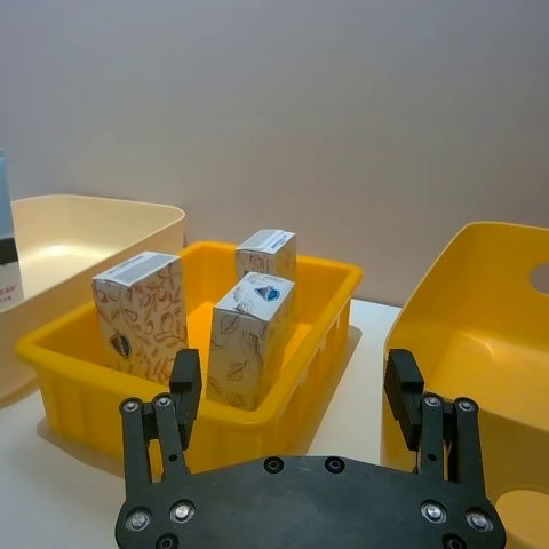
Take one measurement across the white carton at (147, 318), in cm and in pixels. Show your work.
Physical size ≈ 6.6 cm
Endpoints: (99, 323), (185, 315)
Size in the image = √((185 - 99)² + (323 - 315)²) = 86 px
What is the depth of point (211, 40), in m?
0.484
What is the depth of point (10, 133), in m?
0.647
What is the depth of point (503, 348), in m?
0.424
